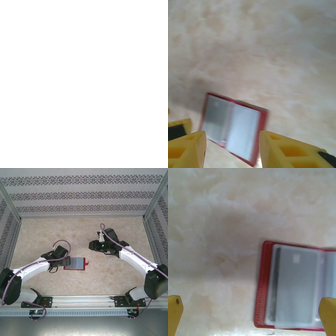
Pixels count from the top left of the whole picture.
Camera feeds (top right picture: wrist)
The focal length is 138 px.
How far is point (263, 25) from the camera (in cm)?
26.9
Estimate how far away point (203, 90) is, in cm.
34.9
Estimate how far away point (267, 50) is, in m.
0.259
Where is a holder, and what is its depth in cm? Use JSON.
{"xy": [231, 127], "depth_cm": 28.2}
